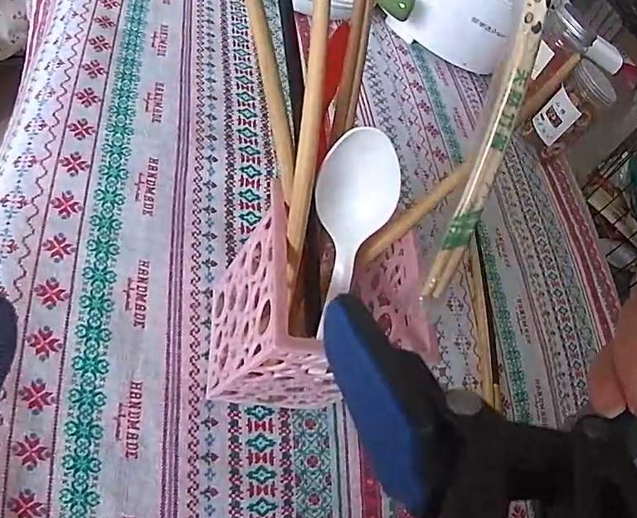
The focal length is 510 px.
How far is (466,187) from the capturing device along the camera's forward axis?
0.609 ft

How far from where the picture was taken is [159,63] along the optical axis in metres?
0.341

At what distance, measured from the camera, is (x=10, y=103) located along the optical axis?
22.76 inches

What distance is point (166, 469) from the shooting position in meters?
0.227

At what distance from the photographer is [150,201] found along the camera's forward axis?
0.950 ft

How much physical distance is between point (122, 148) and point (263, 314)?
164 mm

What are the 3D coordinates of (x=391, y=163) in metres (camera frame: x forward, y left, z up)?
(0.193, -0.029, 0.035)

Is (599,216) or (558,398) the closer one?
(558,398)

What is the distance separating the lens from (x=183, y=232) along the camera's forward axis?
293mm

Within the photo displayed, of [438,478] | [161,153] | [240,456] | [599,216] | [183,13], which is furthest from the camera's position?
[599,216]

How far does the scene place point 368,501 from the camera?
0.890 feet

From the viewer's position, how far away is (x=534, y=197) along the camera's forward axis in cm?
50.4

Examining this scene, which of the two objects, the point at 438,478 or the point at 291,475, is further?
the point at 291,475

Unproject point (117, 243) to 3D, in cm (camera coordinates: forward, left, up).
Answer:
(26.8, 11.1, 0.7)

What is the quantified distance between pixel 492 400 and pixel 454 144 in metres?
0.243

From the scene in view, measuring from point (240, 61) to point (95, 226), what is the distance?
196 millimetres

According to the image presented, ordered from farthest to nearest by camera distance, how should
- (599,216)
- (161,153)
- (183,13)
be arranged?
(599,216) → (183,13) → (161,153)

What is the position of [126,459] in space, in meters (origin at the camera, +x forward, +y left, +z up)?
(0.220, 0.084, -0.099)

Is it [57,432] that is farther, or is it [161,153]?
[161,153]

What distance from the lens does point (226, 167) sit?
32.8cm

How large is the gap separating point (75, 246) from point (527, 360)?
0.343 meters

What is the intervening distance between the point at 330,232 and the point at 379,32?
380 mm

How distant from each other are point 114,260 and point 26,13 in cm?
44.9
